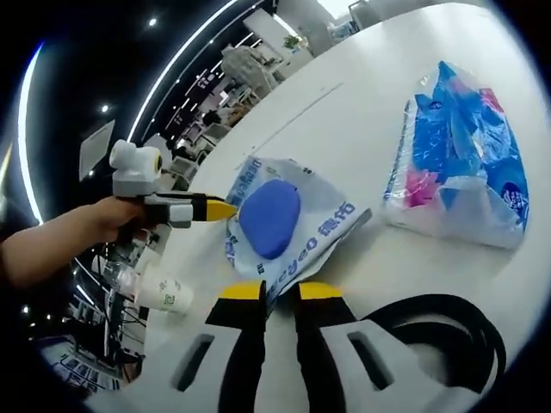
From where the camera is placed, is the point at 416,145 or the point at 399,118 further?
the point at 399,118

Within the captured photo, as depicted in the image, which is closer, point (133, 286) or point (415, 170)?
point (415, 170)

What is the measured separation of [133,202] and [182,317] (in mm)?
193

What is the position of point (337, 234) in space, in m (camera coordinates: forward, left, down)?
(0.104, -0.035, 0.019)

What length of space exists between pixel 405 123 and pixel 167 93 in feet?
18.28

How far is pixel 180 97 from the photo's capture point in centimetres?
421.8

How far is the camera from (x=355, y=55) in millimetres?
323

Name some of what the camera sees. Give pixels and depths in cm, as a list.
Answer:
- paper cup (163, 294): 19.3 cm
- big round white bench (361, 95): 20.5 cm

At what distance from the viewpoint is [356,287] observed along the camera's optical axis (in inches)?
3.74

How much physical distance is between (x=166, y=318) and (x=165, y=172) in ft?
10.98

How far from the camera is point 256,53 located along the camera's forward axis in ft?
6.03

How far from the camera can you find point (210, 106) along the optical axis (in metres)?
2.71

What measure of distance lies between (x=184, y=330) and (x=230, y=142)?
0.63m

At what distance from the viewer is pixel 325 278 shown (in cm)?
11.4

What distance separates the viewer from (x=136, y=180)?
168 millimetres

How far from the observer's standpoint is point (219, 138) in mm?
2357

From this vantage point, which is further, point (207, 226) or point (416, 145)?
point (207, 226)

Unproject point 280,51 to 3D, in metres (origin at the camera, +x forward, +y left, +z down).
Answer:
(3.672, -0.029, -4.134)
